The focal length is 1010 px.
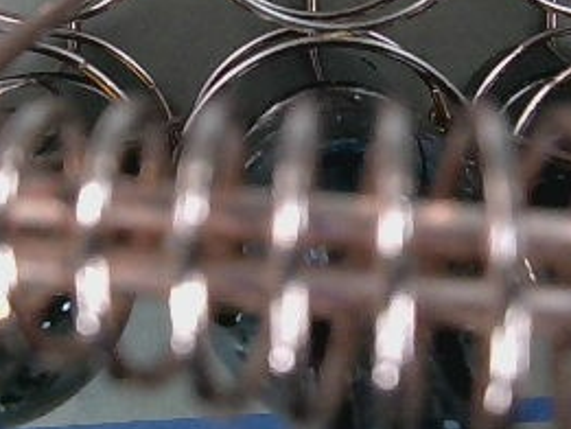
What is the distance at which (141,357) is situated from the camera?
39.4 centimetres

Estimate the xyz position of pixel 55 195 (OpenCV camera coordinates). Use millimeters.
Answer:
(-30, -2, 132)

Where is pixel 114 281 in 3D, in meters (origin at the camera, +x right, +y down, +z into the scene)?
(-0.021, 0.008, 0.128)

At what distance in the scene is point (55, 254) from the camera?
130 mm

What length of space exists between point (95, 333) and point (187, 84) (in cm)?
24.4

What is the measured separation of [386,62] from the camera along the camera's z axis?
36.7cm

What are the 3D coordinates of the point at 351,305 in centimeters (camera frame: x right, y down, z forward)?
(0.8, 1.1, 12.3)

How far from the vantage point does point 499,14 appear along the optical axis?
0.366 meters

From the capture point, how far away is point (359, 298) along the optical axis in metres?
0.122

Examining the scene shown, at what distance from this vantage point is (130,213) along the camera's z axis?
128 mm

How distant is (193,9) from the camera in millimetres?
363

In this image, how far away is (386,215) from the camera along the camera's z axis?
4.75 inches

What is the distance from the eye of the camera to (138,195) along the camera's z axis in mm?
129
